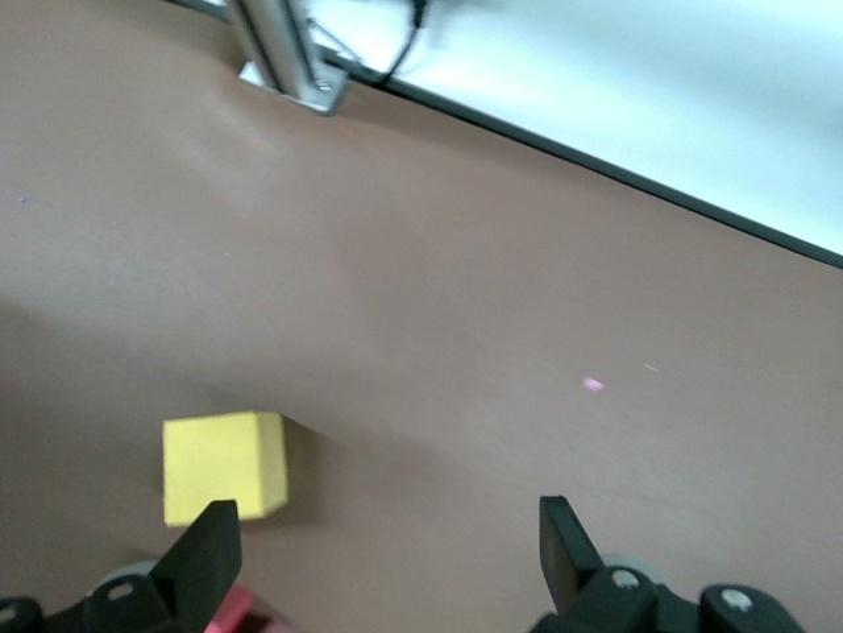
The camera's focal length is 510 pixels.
- If this photo were printed and then turned round through a half circle, which side would the loose yellow block at (221, 466) be on, left or right? Format: JSON
- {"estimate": "right"}
- Would tapping the loose yellow block at (221, 466) from the right move it closer to the middle of the image? Format: JSON
- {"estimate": "no"}
